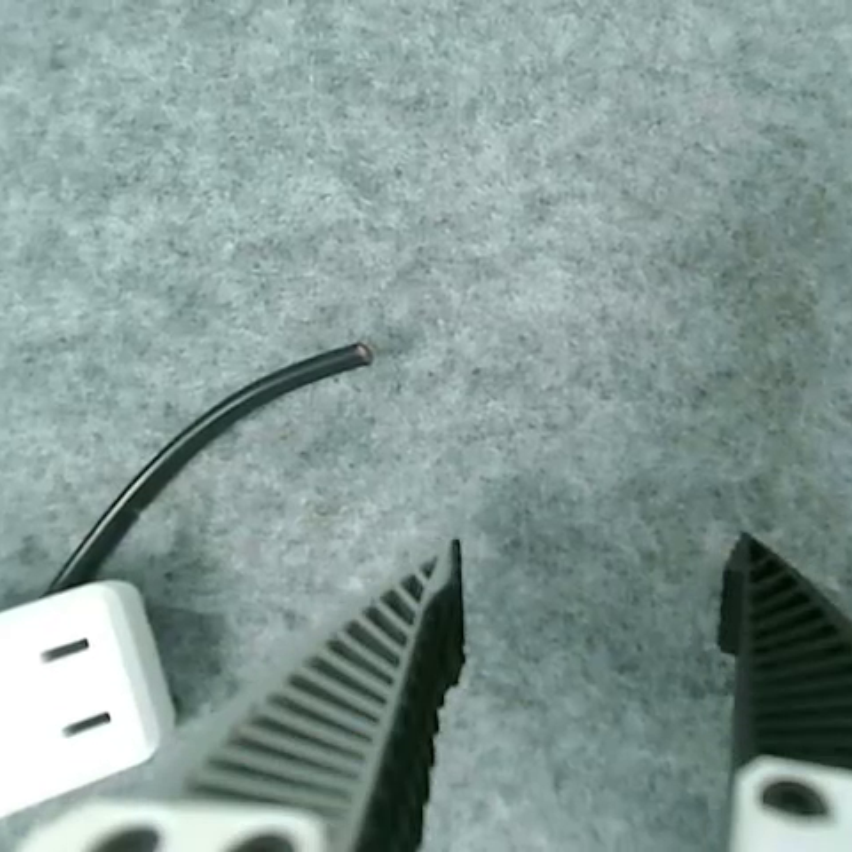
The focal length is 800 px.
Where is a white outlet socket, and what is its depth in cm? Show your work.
Pixel: (63, 702)
Opposite edges: (28, 604), (86, 785)
Apparent size = sqrt((86 - 28)^2 + (785 - 604)^2) = 190 px
Actual size: about 2.7 cm
Depth = focal length * actual size / apparent size = 800 * 2.7 / 190 = 11.4 cm
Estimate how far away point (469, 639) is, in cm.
13.7
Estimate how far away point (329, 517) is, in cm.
13.9
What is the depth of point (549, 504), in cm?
14.1
